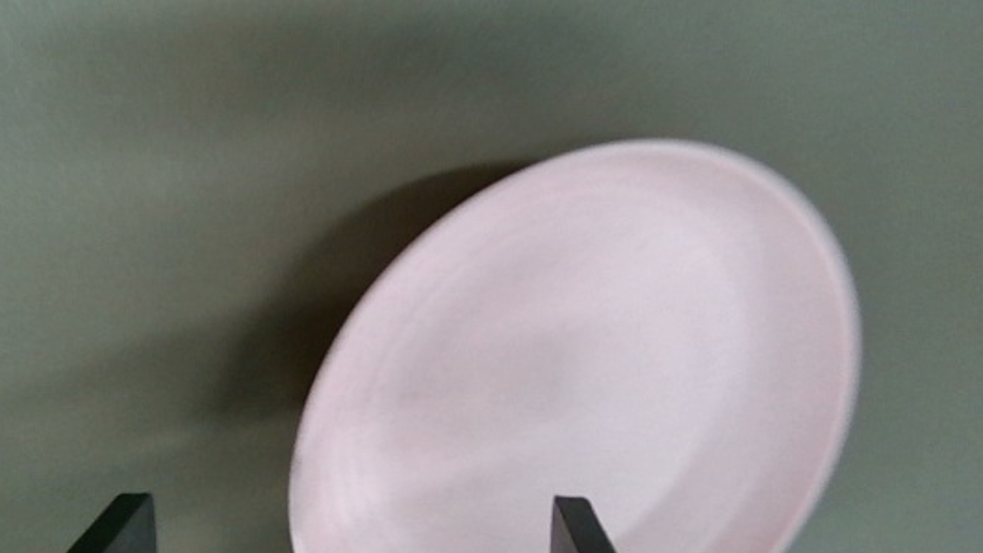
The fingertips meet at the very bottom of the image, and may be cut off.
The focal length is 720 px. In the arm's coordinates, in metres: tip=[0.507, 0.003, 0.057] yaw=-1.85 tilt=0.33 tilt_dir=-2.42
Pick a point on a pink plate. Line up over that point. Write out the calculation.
Pink plate: at (624, 329)
Spot straight below the gripper: (316, 448)
Offset right in the picture ≈ 0.112 m
Offset up in the picture ≈ 0.016 m
Picture right, in the arm's axes = (cos(yaw), sin(yaw)) = (cos(-1.85), sin(-1.85)) = (-0.276, -0.961)
Picture up, in the arm's axes = (-sin(yaw), cos(yaw)) = (0.961, -0.276)
Move = offset right * picture right + offset up * picture up = 0.112 * (-0.276, -0.961) + 0.016 * (0.961, -0.276) = (-0.016, -0.112) m
Target = tip + move = (0.507, 0.003) + (-0.016, -0.112) = (0.491, -0.109) m
Distance to move = sqrt((-0.016)^2 + (-0.112)^2) = 0.113 m
Already lined up (within 0.02 m)? 0.113 >= 0.02, so no
